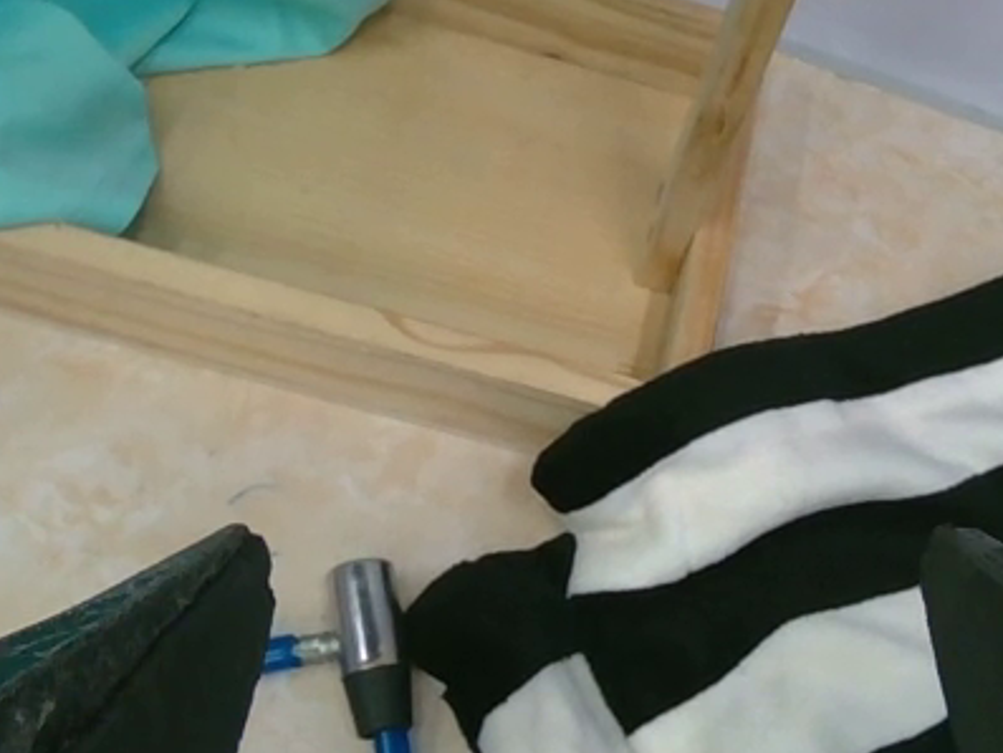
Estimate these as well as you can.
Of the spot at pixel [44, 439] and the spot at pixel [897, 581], the spot at pixel [44, 439] is lower.
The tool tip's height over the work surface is 26.8 centimeters.
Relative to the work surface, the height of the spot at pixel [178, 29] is 1.6 centimeters.
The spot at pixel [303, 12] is 2.9 centimeters above the work surface.
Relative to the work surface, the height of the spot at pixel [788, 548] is 3.9 centimeters.
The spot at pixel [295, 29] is 2.0 centimeters above the work surface.
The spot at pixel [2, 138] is 6.5 centimeters above the work surface.
